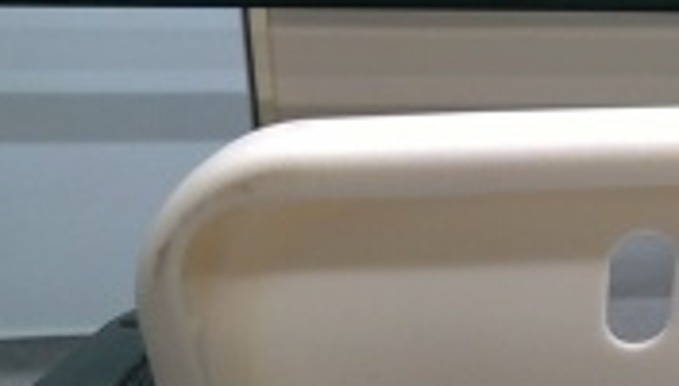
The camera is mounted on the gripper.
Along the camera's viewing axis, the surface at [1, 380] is 59.3 in out.
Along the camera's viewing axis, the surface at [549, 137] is 2.6 in out.
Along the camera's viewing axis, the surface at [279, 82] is 53.0 in out.
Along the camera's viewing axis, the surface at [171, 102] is 52.1 in out.
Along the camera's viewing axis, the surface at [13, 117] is 52.5 in out.
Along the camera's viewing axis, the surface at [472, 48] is 51.7 in out.
